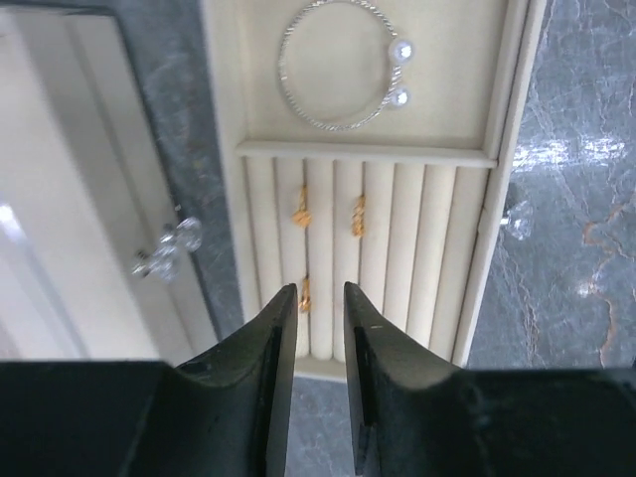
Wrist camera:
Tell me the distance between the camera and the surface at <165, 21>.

7.5 in

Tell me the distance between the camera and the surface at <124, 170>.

7.6 in

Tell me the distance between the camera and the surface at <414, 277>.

8.6 in

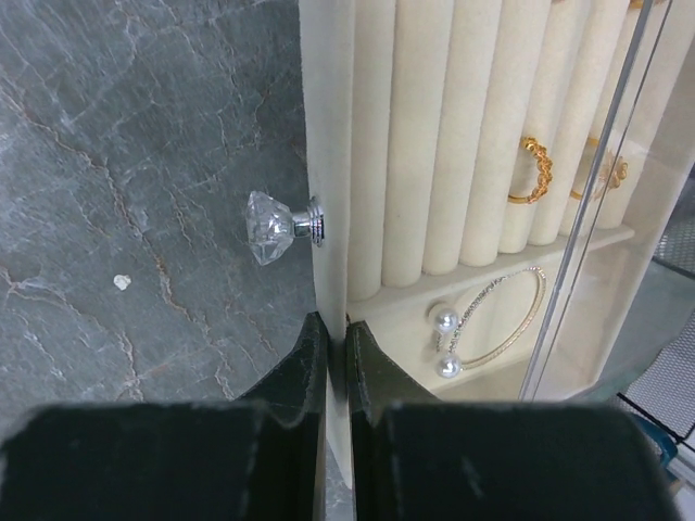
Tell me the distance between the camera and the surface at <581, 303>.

10.0 in

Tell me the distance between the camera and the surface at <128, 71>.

5.6 in

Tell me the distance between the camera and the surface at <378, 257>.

6.6 in

